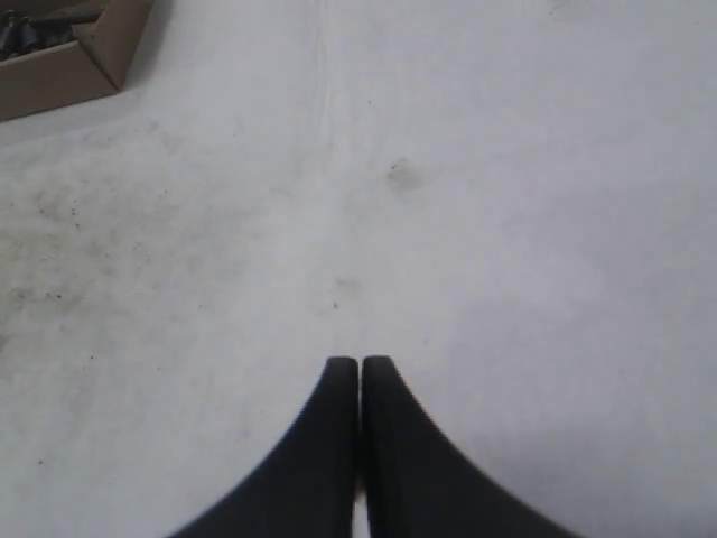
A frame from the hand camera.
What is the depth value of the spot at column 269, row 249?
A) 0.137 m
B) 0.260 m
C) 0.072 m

B

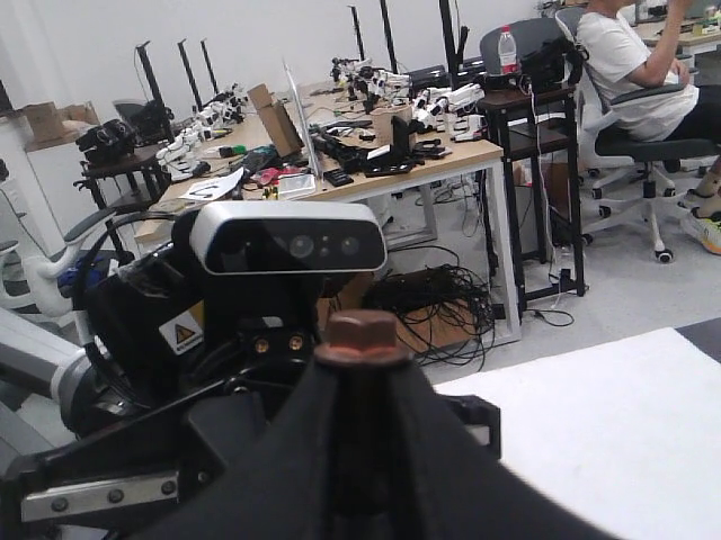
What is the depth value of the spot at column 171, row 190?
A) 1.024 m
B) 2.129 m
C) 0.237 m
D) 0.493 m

B

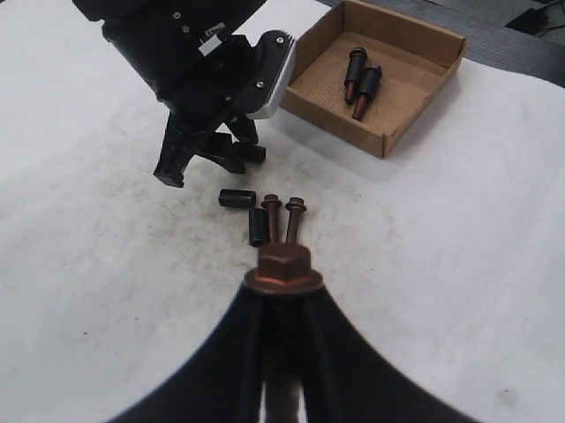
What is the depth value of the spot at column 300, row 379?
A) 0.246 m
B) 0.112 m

B

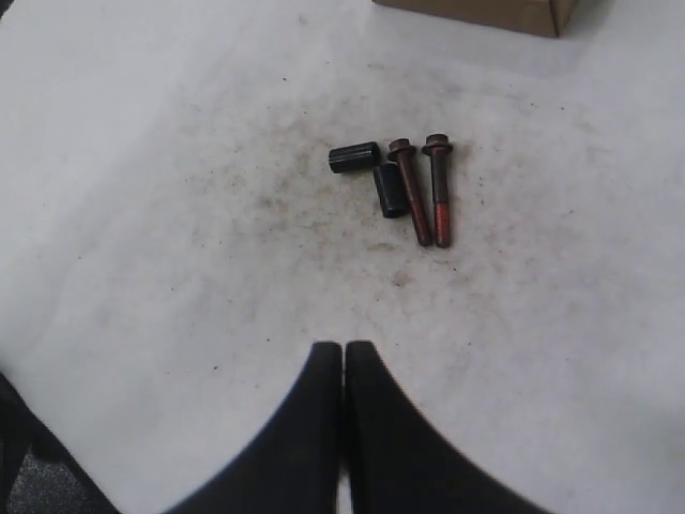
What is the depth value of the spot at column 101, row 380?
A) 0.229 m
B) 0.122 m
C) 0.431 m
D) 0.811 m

C

